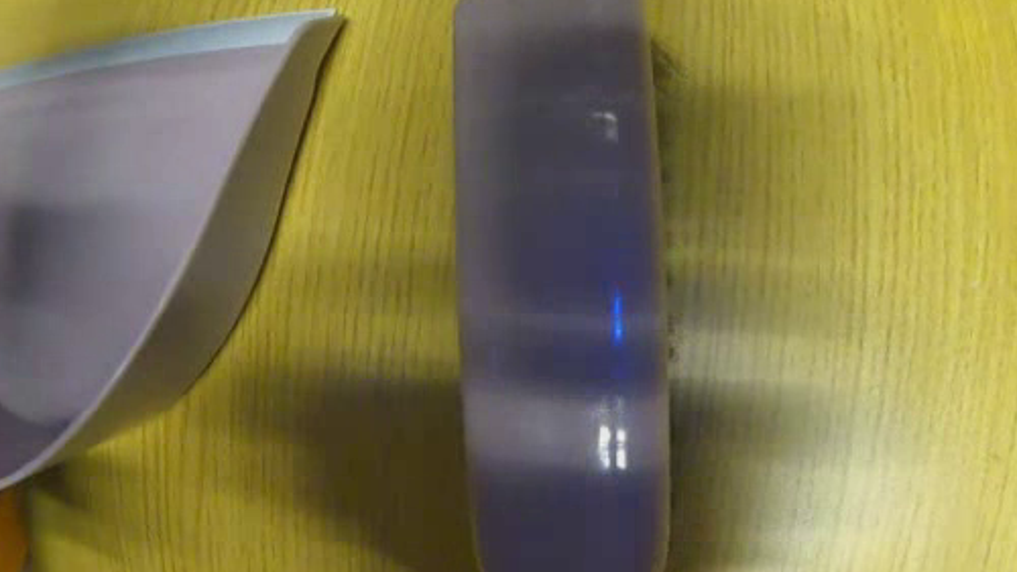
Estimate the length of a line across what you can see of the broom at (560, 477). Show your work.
Physical span: about 3.5 cm
Opposite edges: (468, 481), (667, 474)
Span in pixels = sqrt((667 - 468)^2 + (481 - 474)^2) = 199 px
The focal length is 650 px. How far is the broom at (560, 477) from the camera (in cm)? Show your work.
Depth = focal length * physical span / span in pixels = 650 * 3.5 / 199 = 11.4 cm
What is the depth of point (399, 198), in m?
0.14
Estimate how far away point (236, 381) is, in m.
0.15
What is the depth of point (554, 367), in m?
0.10
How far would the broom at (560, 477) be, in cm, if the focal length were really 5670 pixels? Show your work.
Depth = focal length * physical span / span in pixels = 5670 * 3.5 / 199 = 99.7 cm
